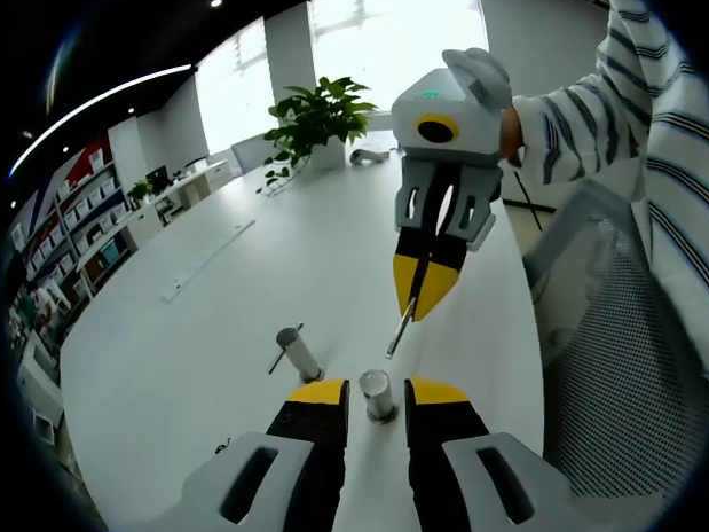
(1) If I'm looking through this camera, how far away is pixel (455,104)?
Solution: 0.110 metres.
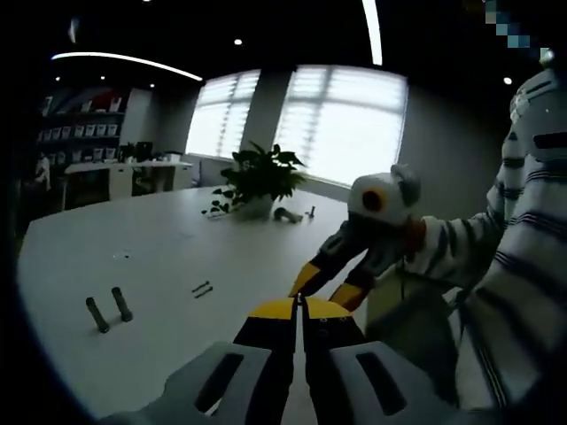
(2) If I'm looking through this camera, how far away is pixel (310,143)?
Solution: 2.473 metres.
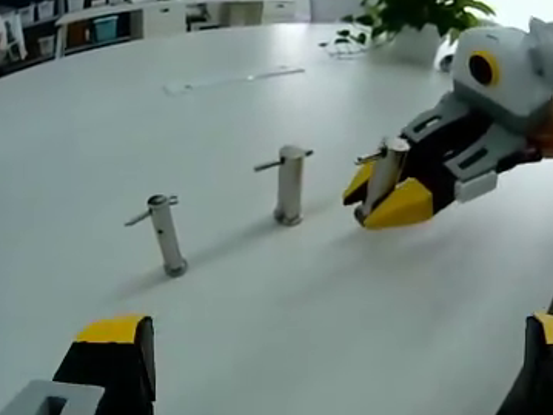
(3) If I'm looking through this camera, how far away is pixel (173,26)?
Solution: 2.445 metres.
